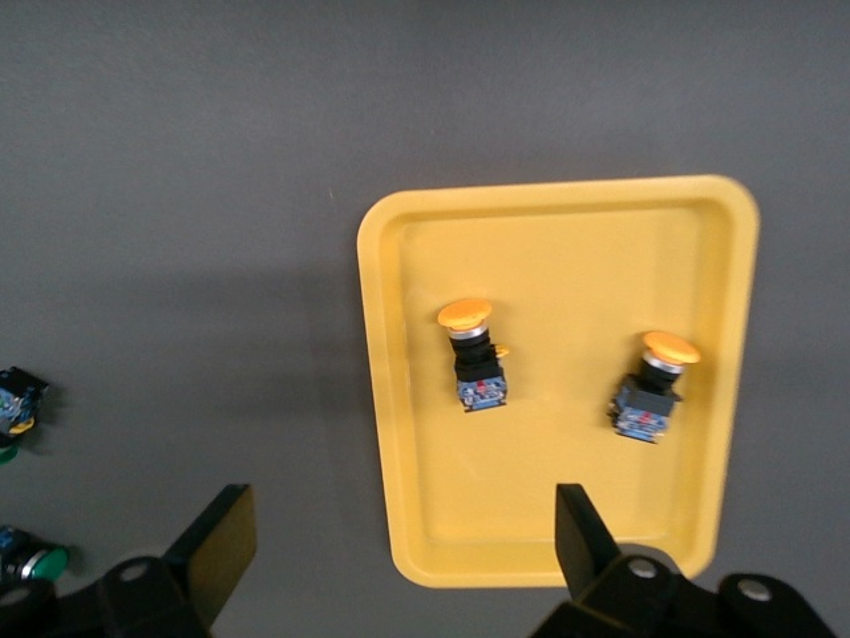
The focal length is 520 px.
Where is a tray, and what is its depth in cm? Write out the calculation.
Location: (558, 253)
Endpoints: (374, 394), (738, 375)
Span in the image = sqrt((738 - 374)^2 + (394 - 375)^2) = 364 px
Physical span: about 26.8 cm
Distance = focal length * physical span / span in the image = 520 * 26.8 / 364 = 38.3 cm
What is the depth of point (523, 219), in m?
0.371
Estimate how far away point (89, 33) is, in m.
0.349
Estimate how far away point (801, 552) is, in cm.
44.7
